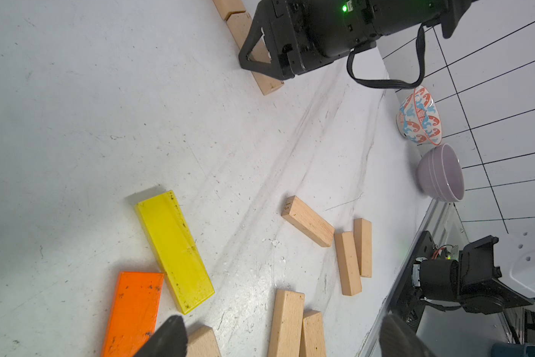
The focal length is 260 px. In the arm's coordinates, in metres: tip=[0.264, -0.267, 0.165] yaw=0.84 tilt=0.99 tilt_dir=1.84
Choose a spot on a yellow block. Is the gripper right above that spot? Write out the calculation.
Yellow block: at (160, 212)
Going straight down, the gripper lands at: (160, 296)
Error right in the picture ≈ -0.012 m
Error up in the picture ≈ 0.059 m
Picture right, in the arm's axes = (cos(yaw), sin(yaw)) = (cos(0.84), sin(0.84)) = (0.667, 0.745)
Picture up, in the arm's axes = (-sin(yaw), cos(yaw)) = (-0.745, 0.667)
Move = error right × picture right + error up × picture up = -0.012 × (0.667, 0.745) + 0.059 × (-0.745, 0.667) = (-0.052, 0.030) m
Goal = tip + move = (0.264, -0.267) + (-0.052, 0.030) = (0.212, -0.237) m
Length of the move = √((-0.052)² + 0.030²) = 0.060 m
Lined up (within 0.02 m)? 0.060 ≥ 0.02, so no
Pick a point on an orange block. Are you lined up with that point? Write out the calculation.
Orange block: at (132, 321)
Going straight down, the gripper lands at: (160, 296)
Error right in the picture ≈ -0.021 m
Error up in the picture ≈ -0.013 m
Picture right, in the arm's axes = (cos(yaw), sin(yaw)) = (cos(0.84), sin(0.84)) = (0.667, 0.745)
Picture up, in the arm's axes = (-sin(yaw), cos(yaw)) = (-0.745, 0.667)
Move = error right × picture right + error up × picture up = -0.021 × (0.667, 0.745) + (-0.013) × (-0.745, 0.667) = (-0.004, -0.024) m
Goal = tip + move = (0.264, -0.267) + (-0.004, -0.024) = (0.260, -0.291) m
Length of the move = √((-0.004)² + (-0.024)²) = 0.024 m
Lined up (within 0.02 m)? 0.024 ≥ 0.02, so no
